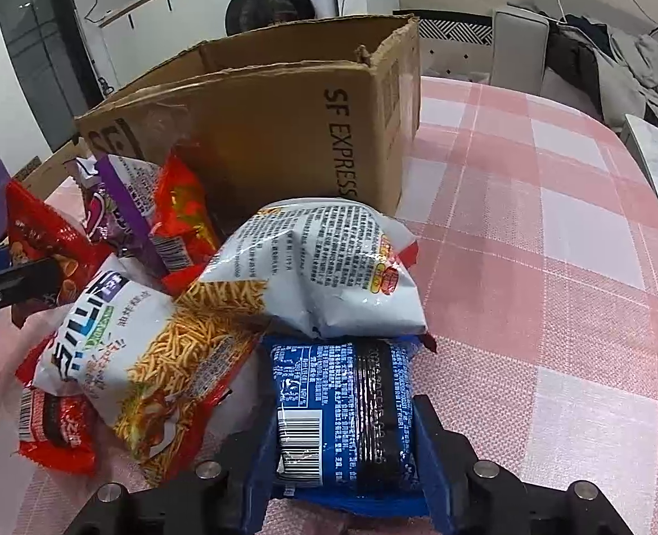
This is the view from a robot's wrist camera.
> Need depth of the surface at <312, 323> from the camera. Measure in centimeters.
about 13.8 cm
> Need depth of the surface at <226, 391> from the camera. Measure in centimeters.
about 14.4 cm
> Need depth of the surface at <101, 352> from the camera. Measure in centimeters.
about 12.1 cm
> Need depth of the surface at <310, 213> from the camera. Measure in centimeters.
about 14.5 cm
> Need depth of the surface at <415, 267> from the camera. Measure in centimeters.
about 20.0 cm
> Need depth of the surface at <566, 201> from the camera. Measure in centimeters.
about 23.1 cm
